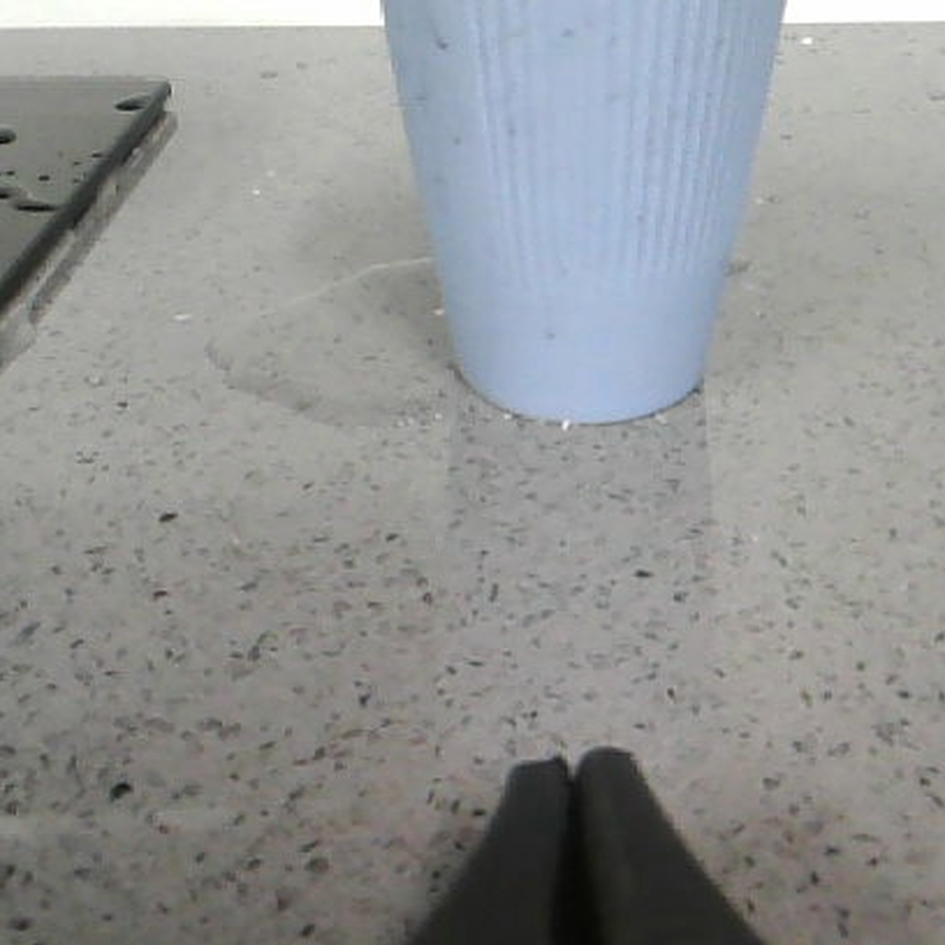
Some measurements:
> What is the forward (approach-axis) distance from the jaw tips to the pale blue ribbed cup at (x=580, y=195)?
~11.1 centimeters
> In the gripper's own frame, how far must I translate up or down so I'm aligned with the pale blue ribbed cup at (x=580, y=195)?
up: 5.6 centimeters
